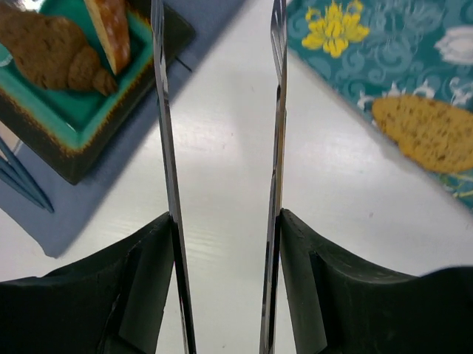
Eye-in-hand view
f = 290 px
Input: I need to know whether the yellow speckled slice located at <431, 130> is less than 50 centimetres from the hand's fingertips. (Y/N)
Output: Y
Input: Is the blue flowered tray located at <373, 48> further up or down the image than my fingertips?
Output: Up
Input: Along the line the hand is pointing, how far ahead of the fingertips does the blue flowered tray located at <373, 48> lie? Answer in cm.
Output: 19.9 centimetres
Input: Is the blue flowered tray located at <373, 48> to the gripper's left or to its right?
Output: Right
